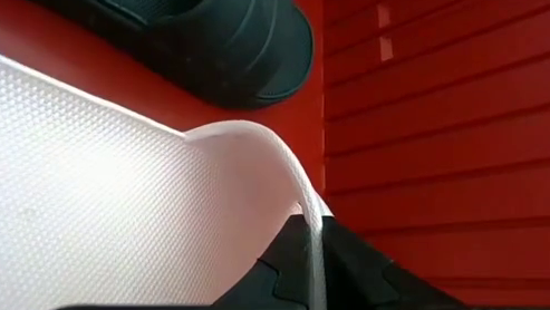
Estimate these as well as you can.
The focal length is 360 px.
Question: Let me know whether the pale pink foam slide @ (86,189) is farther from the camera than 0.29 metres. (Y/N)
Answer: N

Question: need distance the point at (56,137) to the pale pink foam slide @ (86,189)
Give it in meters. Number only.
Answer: 0.023

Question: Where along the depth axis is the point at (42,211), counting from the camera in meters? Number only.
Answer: 0.132

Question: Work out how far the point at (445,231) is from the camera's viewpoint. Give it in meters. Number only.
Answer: 0.213

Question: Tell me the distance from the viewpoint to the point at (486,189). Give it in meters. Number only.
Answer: 0.206

